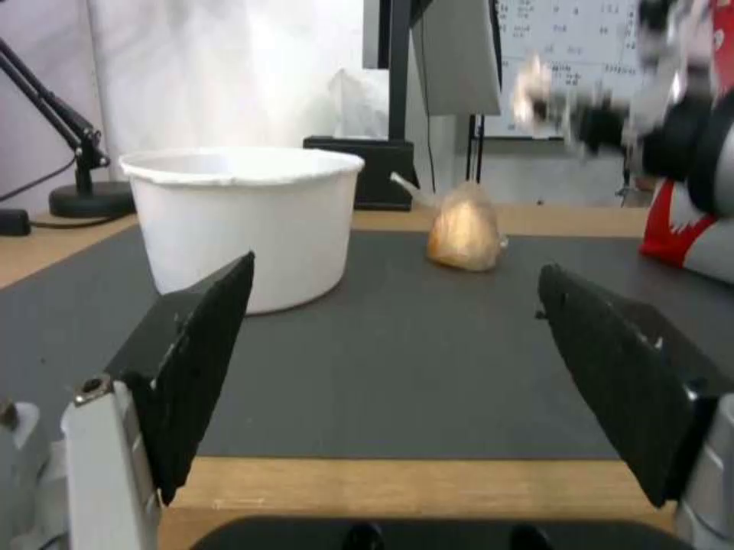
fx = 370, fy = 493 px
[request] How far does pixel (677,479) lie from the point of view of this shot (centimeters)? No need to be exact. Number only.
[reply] 8
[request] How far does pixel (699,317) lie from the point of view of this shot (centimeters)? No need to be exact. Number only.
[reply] 34
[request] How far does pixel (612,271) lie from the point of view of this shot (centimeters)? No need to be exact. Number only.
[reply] 44
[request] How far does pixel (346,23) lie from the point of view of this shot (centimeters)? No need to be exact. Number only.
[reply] 72
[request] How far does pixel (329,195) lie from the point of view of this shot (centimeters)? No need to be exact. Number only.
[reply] 30
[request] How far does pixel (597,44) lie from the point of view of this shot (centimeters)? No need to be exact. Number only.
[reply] 268
